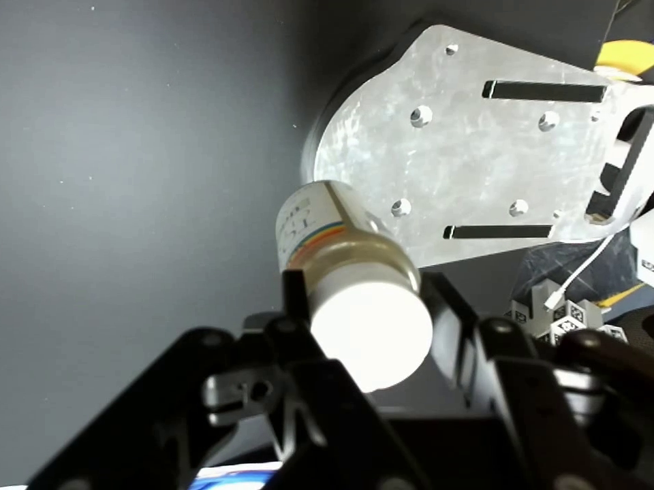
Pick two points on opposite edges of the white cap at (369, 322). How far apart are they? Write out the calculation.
True size ≈ 4.1 cm
Edge pixels: (335, 269), (406, 378)
Size in pixels = √((406 − 335)² + (378 − 269)²) = 130 px
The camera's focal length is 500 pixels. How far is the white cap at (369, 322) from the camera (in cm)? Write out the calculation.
Depth = focal length × true size / size in pixels = 500 × 4.1 / 130 = 15.8 cm
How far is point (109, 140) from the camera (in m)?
0.342
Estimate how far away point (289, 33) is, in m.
0.326
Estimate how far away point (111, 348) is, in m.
0.429
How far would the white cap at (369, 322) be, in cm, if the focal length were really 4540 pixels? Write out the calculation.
Depth = focal length × true size / size in pixels = 4540 × 4.1 / 130 = 143.2 cm
